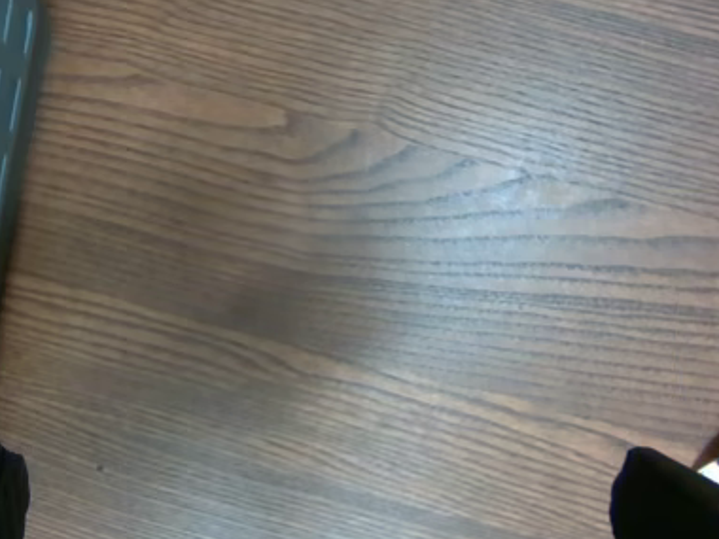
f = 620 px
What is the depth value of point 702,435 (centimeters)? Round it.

35 centimeters

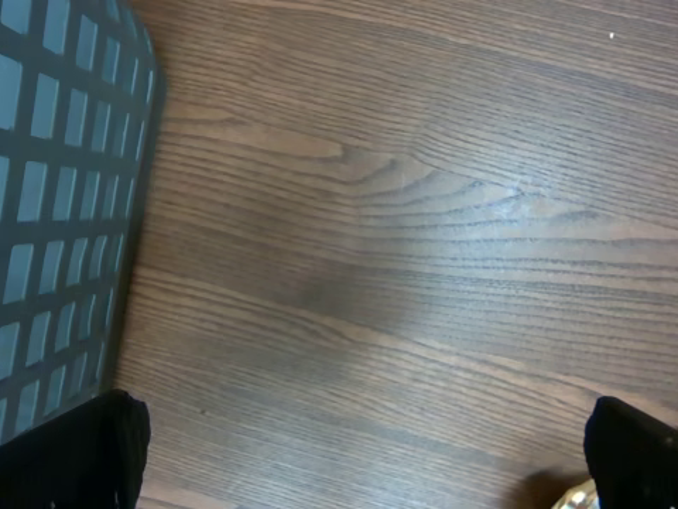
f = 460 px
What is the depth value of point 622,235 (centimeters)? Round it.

32 centimeters

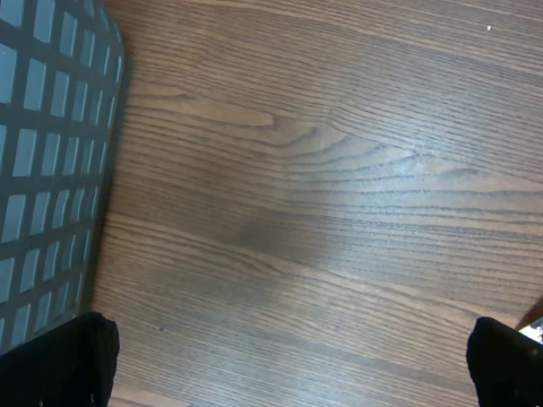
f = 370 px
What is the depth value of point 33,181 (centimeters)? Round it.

22 centimeters

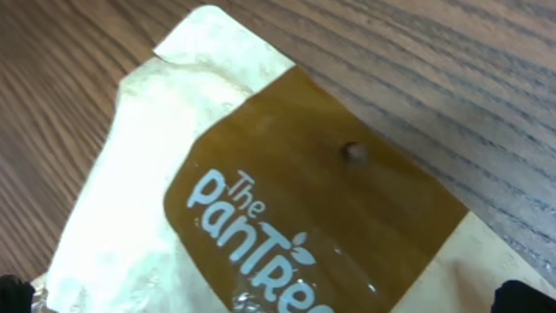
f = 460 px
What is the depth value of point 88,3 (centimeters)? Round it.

19 centimeters

